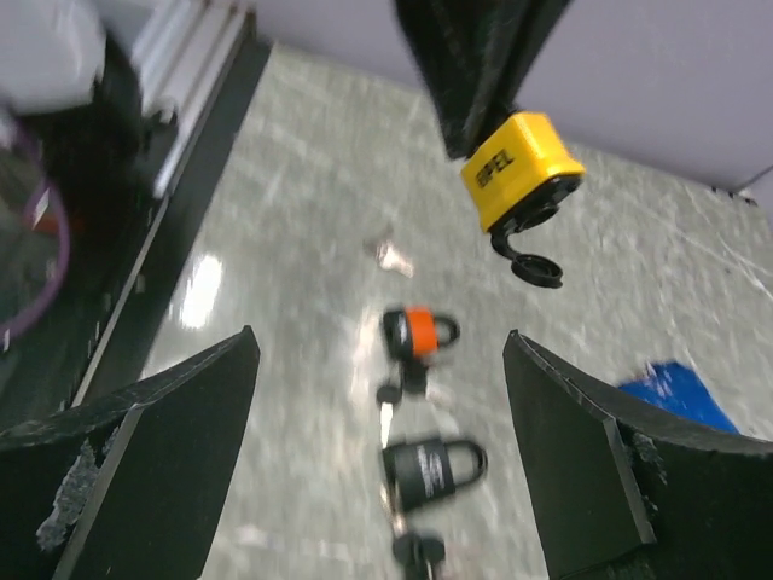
Sideways move to line up with the black padlock seen at 417,465, please. (Unit: cm) Roughly is fine.
2 cm to the right

how far forward along the approach axis is the black padlock seen at 417,465 relative to the finger tips
(Unit: cm) Roughly is fine.
approximately 5 cm

